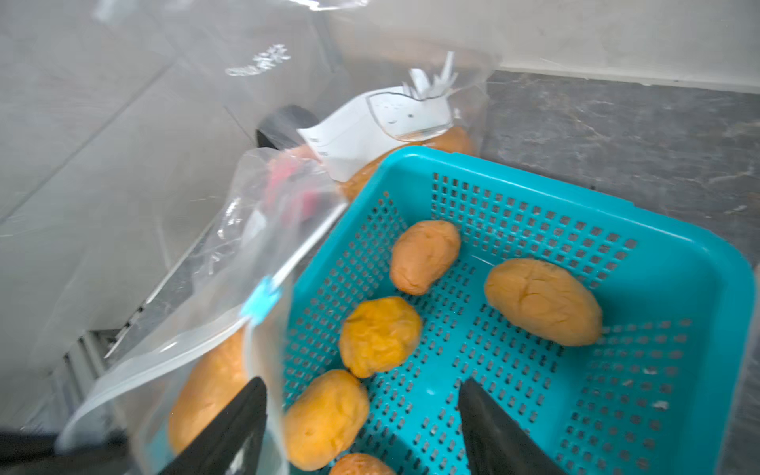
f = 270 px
Q: In the camera's frame, what displacement brings the bigger potato at (x=426, y=249) to where the teal perforated basket at (x=621, y=406) is? Give left/right, up/down and forward/back.
A: right 111 mm / down 95 mm / back 95 mm
Q: Considering only the image's vertical axis, to reach the yellow-orange potato at (x=534, y=291), which way does the teal perforated basket at (x=621, y=406) need to move?
A: up
Q: gripper too close to the yellow-orange potato at (x=534, y=291). which way should it move sideways, left or right?
A: left
